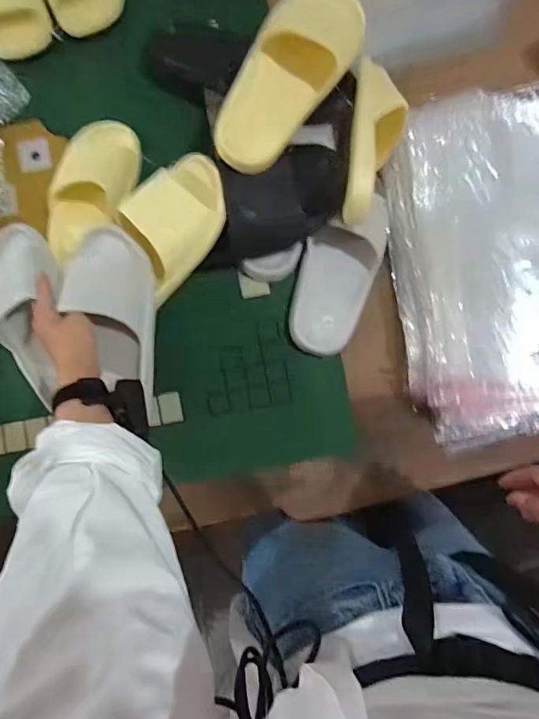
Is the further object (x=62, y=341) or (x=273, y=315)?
(x=273, y=315)

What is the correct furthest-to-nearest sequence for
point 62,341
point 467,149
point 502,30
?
point 502,30
point 467,149
point 62,341

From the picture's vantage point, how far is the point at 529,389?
0.561 metres

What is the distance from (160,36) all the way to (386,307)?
48.7cm

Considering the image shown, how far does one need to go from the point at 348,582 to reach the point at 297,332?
12.36 inches

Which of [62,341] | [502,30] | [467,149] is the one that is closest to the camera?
[62,341]

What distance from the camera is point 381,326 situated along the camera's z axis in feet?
2.042

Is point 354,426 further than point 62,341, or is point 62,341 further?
point 354,426

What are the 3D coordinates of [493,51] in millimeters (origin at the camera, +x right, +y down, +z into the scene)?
(322, -442, 657)

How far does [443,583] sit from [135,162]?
594 mm

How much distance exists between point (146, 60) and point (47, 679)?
70.3 centimetres

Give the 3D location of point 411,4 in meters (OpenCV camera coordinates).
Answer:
(0.208, -0.518, 0.665)

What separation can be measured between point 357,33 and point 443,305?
33.4cm

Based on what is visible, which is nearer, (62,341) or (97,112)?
(62,341)

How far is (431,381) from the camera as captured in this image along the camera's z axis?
22.67 inches

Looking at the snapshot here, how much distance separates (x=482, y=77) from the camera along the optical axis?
0.663 meters

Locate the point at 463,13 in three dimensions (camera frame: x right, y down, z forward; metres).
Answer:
(0.276, -0.492, 0.651)

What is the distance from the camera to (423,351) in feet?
1.919

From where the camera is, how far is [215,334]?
1.960 feet

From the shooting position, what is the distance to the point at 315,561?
1.593 ft

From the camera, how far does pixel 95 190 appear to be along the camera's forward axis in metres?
0.559

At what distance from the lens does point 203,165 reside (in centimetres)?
53.7

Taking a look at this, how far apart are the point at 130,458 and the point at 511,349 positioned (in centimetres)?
47.4
